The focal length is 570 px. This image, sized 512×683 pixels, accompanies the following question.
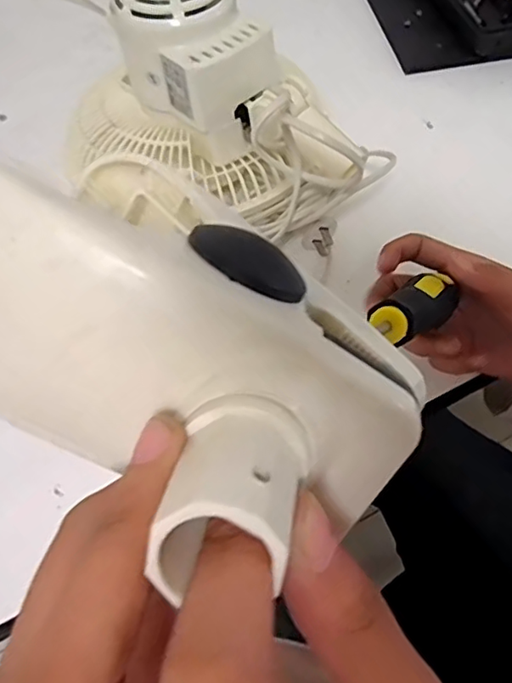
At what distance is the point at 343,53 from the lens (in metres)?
0.53

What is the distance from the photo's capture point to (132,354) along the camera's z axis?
0.419 ft

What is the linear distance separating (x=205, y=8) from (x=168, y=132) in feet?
0.29

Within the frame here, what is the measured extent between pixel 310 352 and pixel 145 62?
32.0 cm

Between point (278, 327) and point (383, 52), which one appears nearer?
point (278, 327)

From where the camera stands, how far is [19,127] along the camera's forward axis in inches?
20.21

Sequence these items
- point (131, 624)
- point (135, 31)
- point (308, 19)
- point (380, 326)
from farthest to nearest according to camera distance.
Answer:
point (308, 19)
point (135, 31)
point (380, 326)
point (131, 624)

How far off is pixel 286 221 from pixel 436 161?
0.17m

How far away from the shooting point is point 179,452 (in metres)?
0.12

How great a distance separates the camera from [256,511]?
9.9 centimetres

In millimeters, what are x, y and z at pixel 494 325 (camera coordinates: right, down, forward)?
(142, -9, 324)

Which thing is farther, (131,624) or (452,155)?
(452,155)

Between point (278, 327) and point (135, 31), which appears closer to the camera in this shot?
point (278, 327)

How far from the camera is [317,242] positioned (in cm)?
40.7

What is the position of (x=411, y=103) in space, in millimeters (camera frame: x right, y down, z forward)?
(140, -215, 479)

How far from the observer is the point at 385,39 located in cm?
52.9

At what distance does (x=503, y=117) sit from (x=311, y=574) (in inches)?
18.73

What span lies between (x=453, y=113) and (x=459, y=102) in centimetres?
1.5

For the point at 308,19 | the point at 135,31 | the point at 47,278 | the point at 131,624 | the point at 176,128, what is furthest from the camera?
the point at 308,19

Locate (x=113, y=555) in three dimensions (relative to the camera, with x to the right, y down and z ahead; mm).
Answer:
(-24, 36, 105)

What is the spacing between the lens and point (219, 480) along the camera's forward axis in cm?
10.3

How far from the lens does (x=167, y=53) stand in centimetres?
35.6

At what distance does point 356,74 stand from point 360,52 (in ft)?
0.13
